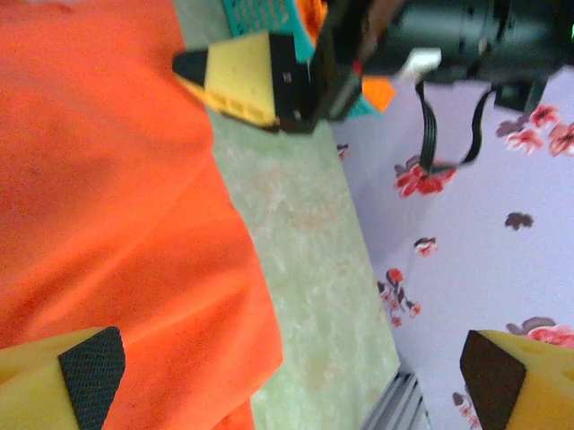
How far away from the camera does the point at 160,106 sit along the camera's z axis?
8.06 inches

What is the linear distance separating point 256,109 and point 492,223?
590 millimetres

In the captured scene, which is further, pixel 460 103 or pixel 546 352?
pixel 460 103

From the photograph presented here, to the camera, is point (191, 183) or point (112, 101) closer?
point (112, 101)

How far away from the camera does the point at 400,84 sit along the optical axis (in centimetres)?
72.8

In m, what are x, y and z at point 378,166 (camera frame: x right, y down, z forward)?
(0.192, -0.103, 0.745)

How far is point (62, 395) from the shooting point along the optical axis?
0.247 ft

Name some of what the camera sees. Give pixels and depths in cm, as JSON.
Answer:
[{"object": "shorts", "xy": [108, 224], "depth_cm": 17.0}]

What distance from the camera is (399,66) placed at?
0.167 m

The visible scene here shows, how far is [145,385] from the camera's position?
0.564 ft

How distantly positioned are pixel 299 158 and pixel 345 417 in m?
0.352

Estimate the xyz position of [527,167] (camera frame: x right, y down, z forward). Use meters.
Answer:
(0.424, -0.084, 0.615)

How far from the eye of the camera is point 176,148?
8.25 inches

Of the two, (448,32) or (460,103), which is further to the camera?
(460,103)

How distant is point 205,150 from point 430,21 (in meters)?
0.147

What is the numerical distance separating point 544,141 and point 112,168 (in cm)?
69.4

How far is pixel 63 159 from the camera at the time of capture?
0.160 m

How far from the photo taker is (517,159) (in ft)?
2.044
